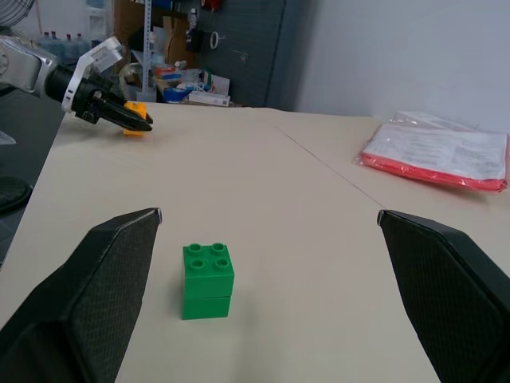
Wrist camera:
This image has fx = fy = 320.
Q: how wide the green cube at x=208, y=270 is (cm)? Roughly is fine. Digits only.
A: 3
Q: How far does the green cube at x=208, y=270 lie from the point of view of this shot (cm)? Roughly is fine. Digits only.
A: 20
